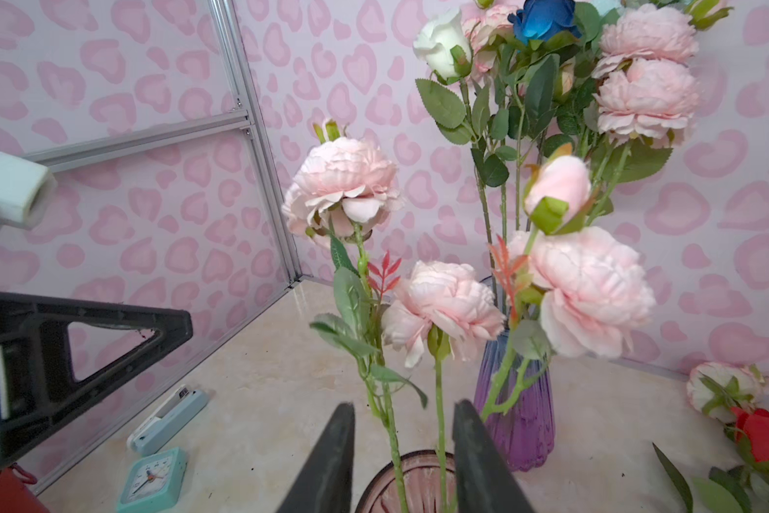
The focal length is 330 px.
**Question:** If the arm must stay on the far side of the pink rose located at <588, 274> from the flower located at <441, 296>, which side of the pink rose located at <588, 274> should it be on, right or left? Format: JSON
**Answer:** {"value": "right"}

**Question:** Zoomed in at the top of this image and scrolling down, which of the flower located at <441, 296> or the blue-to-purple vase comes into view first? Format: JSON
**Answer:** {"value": "the flower"}

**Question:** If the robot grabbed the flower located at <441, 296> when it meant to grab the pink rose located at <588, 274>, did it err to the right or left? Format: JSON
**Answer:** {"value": "left"}

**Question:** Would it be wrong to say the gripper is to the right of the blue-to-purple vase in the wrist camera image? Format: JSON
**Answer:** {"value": "yes"}

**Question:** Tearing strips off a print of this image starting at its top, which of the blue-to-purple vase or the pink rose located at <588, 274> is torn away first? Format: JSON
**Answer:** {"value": "the pink rose"}

